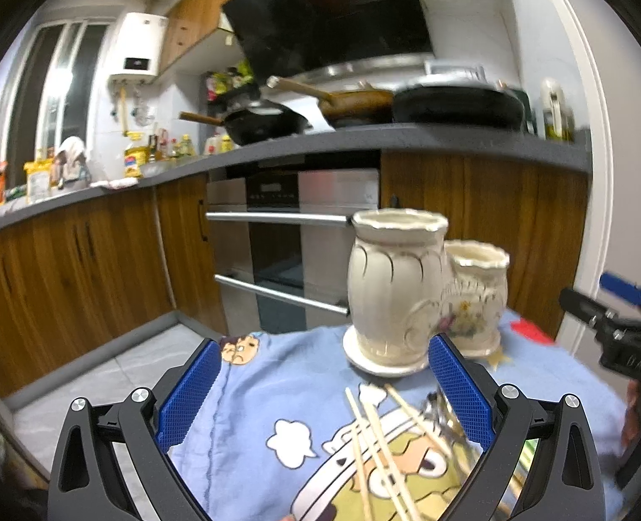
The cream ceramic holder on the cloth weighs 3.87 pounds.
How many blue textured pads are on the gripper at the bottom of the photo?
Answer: Two
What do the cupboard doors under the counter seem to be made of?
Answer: Wood or wood-effect board
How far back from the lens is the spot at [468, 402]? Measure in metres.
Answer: Roughly 0.068 m.
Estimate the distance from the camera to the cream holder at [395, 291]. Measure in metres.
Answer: Roughly 0.193 m.
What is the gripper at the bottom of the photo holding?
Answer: It doesn't appear to be holding anything; its jaws are open.
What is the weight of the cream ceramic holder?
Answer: 3.87 pounds
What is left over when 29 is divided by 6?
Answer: The remainder is 5.
